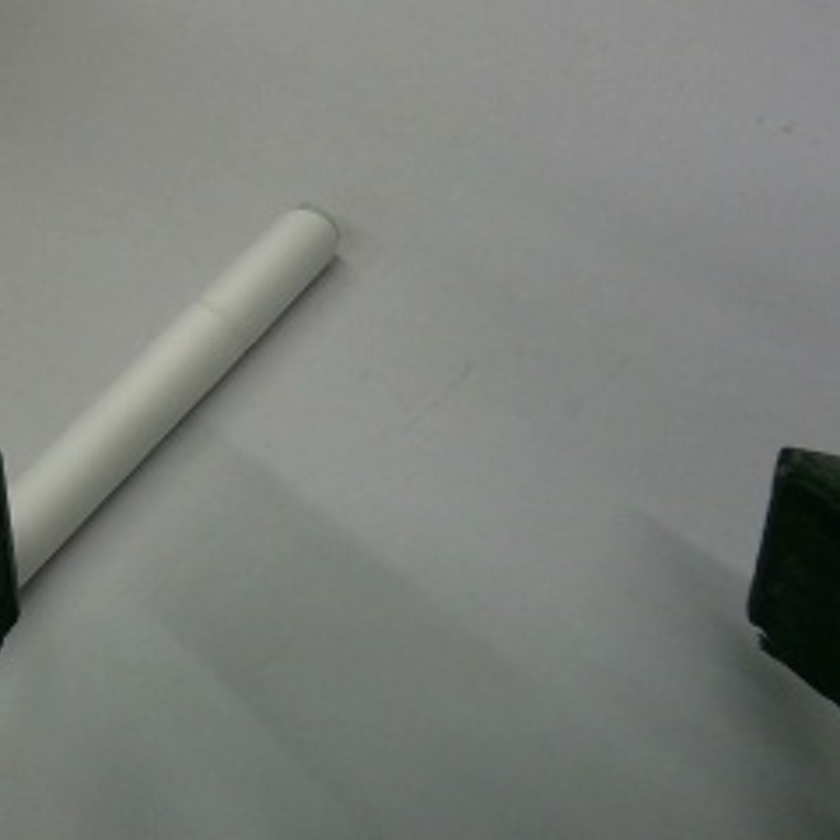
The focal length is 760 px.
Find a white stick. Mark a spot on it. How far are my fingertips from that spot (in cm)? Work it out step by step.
Where the fingertips would meet: pixel (370, 463), depth ≈ 11.2 cm
White stick: pixel (173, 376), depth ≈ 13.5 cm
Forward = object depth - fingertip depth = 13.5 - 11.2 = 2.3 cm
Right of the fingertips ≈ -3.3 cm
Down from the fingertips ≈ -1.4 cm
Straight-line distance = √(forward² + right² + down²) = √(2.3² + (-3.3)² + (-1.4)²) = 4.3 cm
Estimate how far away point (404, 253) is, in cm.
14.5
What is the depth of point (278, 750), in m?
0.107
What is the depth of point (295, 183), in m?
0.159
